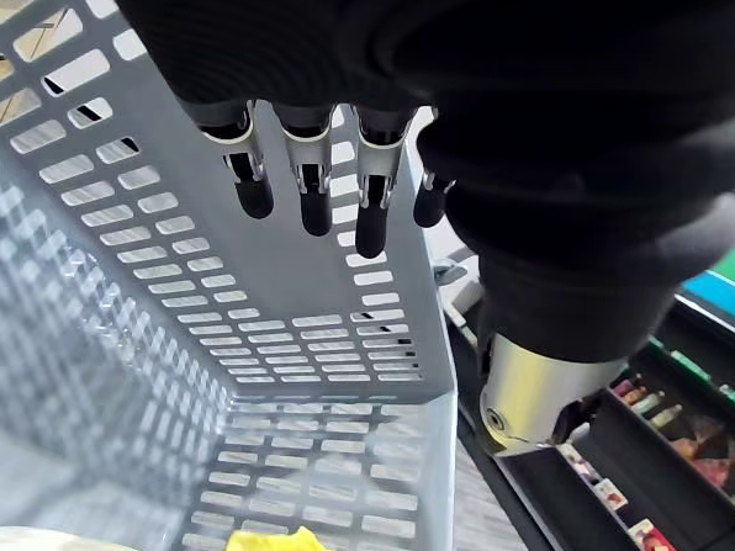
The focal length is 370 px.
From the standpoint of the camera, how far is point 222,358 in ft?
1.13

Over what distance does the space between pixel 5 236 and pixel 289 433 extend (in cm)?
23.4

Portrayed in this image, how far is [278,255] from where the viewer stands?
10.05 inches

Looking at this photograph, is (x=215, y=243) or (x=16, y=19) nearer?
(x=16, y=19)

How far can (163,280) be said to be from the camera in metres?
0.29

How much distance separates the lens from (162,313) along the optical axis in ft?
1.03

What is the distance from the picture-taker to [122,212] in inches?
9.95

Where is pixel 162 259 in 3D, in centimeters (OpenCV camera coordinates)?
(-14.5, -1.1, 27.5)

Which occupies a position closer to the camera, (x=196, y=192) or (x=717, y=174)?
(x=717, y=174)

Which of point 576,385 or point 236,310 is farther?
point 236,310

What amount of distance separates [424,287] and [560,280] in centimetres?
17.4

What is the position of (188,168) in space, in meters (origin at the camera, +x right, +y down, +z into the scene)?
(-0.102, -0.061, 0.221)

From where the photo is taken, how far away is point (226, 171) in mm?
219

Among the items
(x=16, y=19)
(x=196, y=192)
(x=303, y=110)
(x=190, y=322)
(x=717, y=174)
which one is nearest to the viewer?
(x=717, y=174)

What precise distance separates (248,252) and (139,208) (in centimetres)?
7.0

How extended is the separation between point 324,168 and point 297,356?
0.21m

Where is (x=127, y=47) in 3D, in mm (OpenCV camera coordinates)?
(-108, -103, 178)

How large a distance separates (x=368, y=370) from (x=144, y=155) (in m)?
0.21

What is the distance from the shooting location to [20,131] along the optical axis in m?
0.22

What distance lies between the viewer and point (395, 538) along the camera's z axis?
243 millimetres

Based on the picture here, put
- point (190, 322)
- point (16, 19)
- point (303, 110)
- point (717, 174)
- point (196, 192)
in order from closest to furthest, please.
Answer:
point (717, 174) → point (303, 110) → point (16, 19) → point (196, 192) → point (190, 322)

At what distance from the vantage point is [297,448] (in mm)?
314

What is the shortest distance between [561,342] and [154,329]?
30.8 cm
